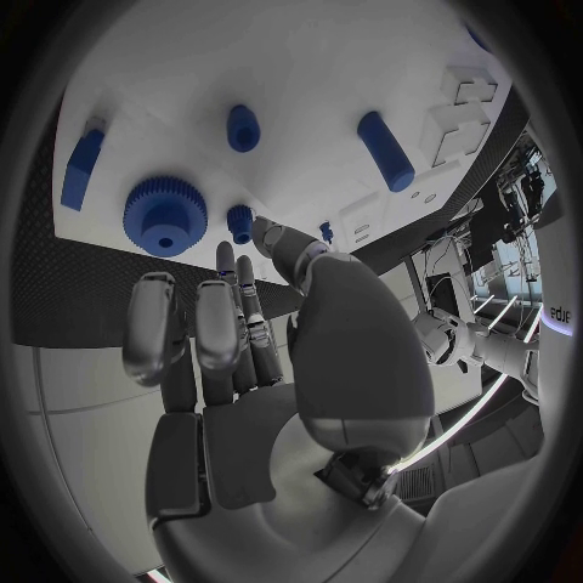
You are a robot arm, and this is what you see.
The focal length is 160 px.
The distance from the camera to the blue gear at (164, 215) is 0.082 m.
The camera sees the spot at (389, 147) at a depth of 0.064 m.
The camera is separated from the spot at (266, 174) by 0.107 m.
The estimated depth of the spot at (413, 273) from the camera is 0.773 m.
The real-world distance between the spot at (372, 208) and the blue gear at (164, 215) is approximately 0.215 m.
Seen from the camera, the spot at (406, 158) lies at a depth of 0.061 m.
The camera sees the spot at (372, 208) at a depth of 0.181 m.
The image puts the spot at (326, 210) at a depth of 0.172 m.
